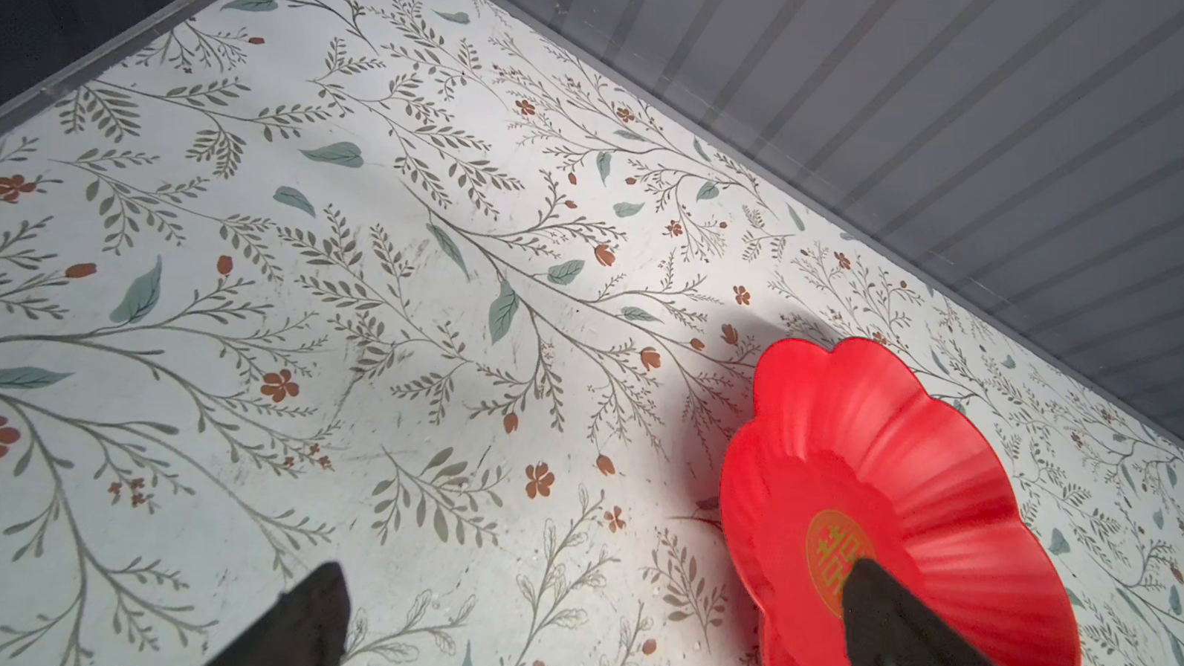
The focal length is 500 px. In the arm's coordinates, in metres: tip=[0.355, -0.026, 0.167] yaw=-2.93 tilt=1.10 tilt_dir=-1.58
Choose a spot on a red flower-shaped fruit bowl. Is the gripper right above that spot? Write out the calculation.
Red flower-shaped fruit bowl: at (962, 474)
Where the gripper would land: (443, 632)
Offset right in the picture ≈ 0.329 m
Offset up in the picture ≈ 0.087 m
Picture right, in the arm's axes = (cos(yaw), sin(yaw)) = (cos(-2.93), sin(-2.93)) = (-0.978, -0.210)
Picture up, in the arm's axes = (-sin(yaw), cos(yaw)) = (0.210, -0.978)
Move = offset right × picture right + offset up × picture up = 0.329 × (-0.978, -0.210) + 0.087 × (0.210, -0.978) = (-0.303, -0.154) m
Goal = tip + move = (0.355, -0.026) + (-0.303, -0.154) = (0.052, -0.180) m
Length of the move = √((-0.303)² + (-0.154)²) = 0.340 m
Lined up (within 0.02 m)? 0.340 ≥ 0.02, so no
